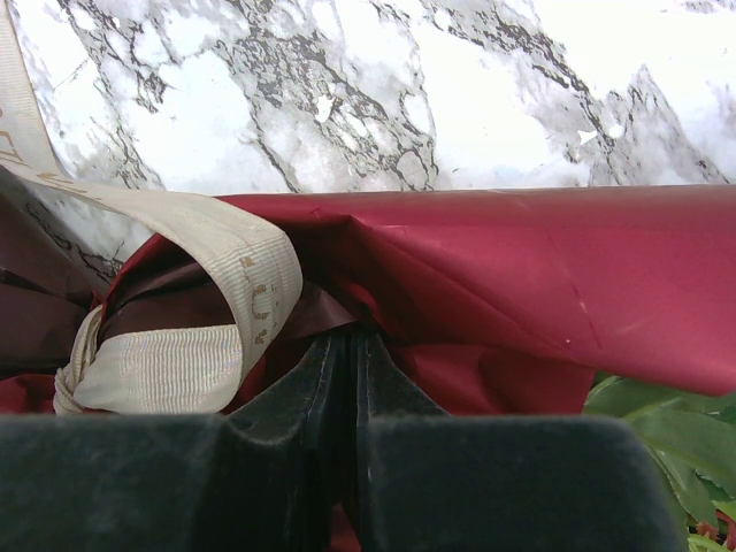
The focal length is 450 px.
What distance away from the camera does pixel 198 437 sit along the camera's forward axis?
32mm

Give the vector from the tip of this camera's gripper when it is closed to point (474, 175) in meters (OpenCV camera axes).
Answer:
(0.040, -0.054, 0.001)

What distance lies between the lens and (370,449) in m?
0.03

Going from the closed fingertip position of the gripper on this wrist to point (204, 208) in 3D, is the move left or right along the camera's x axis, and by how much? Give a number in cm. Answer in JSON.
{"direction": "left", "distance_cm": 3.7}

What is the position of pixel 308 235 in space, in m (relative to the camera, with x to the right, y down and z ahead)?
(-0.017, -0.012, 0.121)

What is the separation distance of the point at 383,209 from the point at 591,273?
0.05m

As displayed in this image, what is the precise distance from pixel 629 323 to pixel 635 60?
3.86 inches

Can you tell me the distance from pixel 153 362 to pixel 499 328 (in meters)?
0.09

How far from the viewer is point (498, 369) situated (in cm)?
12.2

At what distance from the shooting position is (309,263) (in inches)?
5.13

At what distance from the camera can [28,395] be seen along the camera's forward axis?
0.12 m

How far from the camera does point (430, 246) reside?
106mm

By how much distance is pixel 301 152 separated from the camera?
0.496 ft

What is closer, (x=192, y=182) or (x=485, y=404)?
(x=485, y=404)

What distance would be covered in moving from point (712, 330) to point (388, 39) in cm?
12.2

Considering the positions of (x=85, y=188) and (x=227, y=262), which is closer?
(x=227, y=262)

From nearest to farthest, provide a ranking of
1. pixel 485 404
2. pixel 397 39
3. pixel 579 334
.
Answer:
pixel 579 334 < pixel 485 404 < pixel 397 39

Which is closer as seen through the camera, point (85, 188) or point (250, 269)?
point (250, 269)

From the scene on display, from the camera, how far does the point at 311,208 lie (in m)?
0.11

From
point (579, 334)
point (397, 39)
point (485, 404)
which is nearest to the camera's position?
point (579, 334)

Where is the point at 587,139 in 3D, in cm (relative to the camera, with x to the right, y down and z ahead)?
(7.1, -4.6, 14.7)

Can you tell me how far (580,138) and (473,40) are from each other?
4.7cm

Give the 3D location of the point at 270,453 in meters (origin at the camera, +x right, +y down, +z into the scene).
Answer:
(-0.010, 0.017, 0.042)

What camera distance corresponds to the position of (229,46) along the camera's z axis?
14.7 centimetres

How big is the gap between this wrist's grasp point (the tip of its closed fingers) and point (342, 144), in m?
0.07

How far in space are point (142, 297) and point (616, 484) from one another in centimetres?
12.8
